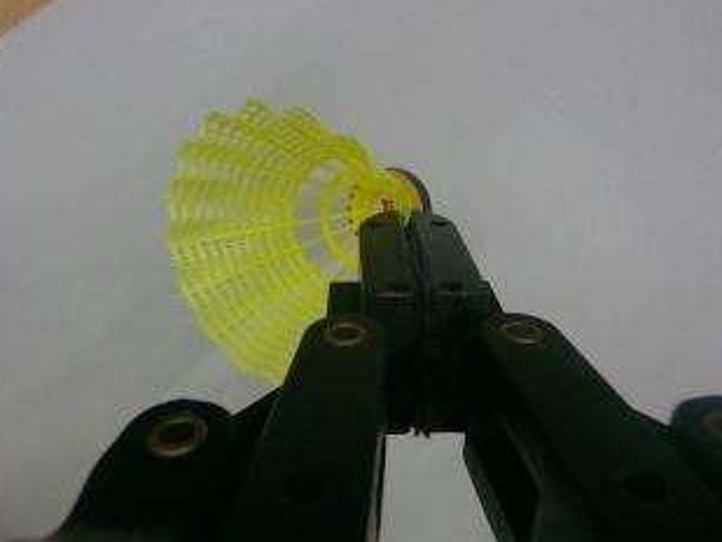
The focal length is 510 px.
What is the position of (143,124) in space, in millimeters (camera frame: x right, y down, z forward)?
(-90, -60, 210)

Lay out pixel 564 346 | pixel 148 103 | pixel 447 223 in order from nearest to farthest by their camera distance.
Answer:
pixel 564 346 < pixel 447 223 < pixel 148 103

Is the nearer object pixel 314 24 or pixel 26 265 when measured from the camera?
pixel 26 265

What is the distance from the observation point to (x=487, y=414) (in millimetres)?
78

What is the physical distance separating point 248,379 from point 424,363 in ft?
0.403

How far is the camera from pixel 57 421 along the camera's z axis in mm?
189

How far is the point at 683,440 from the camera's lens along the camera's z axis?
2.35 inches

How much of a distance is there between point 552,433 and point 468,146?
17.9 cm

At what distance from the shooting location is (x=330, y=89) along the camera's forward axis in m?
0.219

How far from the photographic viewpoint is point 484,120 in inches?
8.75

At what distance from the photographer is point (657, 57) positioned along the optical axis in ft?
0.767

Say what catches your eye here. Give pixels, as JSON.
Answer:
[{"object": "yellow plastic mesh shuttlecock", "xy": [269, 244]}]

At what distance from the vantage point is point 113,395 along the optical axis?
0.628 feet

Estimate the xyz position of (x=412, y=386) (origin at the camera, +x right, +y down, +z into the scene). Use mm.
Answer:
(9, 21, 90)

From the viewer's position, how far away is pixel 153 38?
0.217m

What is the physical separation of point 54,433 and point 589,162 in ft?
0.797

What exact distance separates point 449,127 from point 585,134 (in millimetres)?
62

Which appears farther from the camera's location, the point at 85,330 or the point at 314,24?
the point at 314,24
